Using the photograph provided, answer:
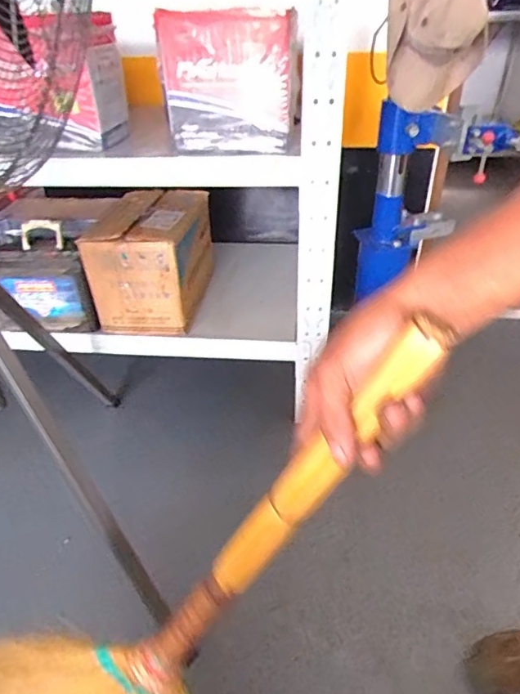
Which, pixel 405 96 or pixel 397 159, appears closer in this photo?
pixel 405 96

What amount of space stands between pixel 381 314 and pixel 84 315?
1077 millimetres

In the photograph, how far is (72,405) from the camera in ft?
4.43

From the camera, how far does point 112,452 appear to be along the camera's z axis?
135.4 cm

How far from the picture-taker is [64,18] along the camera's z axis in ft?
2.68

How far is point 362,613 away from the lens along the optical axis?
3.161 feet

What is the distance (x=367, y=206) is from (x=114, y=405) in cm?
112.6

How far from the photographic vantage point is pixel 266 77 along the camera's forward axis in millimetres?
951

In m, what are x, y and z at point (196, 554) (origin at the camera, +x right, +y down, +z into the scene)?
(-0.181, 0.591, 1.385)

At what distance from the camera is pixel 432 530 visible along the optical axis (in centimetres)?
107.6

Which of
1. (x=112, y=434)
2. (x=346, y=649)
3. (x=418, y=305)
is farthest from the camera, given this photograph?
(x=112, y=434)

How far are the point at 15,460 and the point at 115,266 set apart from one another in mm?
638

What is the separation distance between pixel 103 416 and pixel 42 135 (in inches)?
29.20

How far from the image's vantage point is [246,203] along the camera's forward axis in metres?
1.78

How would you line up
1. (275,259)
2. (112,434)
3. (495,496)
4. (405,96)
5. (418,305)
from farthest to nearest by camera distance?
(275,259), (112,434), (495,496), (405,96), (418,305)

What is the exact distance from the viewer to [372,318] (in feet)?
1.10

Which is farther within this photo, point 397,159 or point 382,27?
point 397,159

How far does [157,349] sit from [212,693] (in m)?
0.77

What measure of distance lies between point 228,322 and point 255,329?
7.5 centimetres

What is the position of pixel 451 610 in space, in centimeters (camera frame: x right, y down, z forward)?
(38.1, 52.3, 96.8)

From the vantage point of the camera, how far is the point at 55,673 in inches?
24.28

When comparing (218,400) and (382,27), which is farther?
(218,400)

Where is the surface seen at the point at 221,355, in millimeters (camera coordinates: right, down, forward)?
(-99, 21, 1265)
